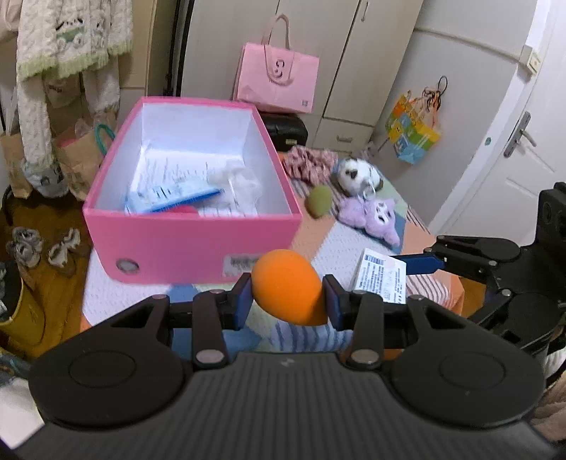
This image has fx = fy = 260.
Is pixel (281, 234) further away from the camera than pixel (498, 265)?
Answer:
Yes.
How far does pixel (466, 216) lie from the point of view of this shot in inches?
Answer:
38.7 inches.
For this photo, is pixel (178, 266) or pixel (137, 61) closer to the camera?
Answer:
Pixel (178, 266).
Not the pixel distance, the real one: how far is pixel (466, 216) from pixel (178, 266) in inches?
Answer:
46.3 inches.
